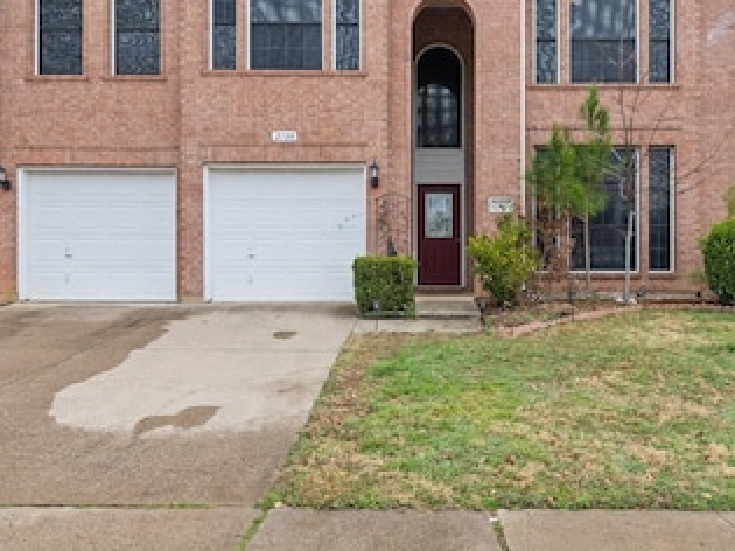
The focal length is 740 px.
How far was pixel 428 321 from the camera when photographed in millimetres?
11032

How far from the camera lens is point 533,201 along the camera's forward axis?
43.8ft

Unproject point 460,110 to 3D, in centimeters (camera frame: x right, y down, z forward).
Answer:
(204, -352, 1574)

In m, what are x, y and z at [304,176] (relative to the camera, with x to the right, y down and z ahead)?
(-1.08, -1.77, 13.40)

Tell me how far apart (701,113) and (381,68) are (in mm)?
6115

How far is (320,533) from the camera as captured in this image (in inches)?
162

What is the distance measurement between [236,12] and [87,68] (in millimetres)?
2932

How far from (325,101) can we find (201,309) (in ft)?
13.8

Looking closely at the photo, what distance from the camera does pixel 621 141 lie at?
13.4m

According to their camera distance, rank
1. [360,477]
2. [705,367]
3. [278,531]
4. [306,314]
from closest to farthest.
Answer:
[278,531] → [360,477] → [705,367] → [306,314]

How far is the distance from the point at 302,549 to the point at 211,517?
77 cm

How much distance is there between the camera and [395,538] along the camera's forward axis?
3.99 meters

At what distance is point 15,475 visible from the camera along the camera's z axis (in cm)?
525

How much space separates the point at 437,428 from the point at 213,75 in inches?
375

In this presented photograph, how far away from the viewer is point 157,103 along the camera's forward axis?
1381cm

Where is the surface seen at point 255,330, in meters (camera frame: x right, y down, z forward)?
(-1.53, 0.77, 10.56)

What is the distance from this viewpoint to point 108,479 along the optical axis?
5119mm

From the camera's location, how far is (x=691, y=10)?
529 inches

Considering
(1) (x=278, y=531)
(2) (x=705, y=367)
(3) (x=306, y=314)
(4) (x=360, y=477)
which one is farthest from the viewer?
(3) (x=306, y=314)

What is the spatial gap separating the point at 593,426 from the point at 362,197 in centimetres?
814

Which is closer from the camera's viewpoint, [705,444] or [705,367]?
[705,444]

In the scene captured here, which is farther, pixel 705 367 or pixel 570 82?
pixel 570 82
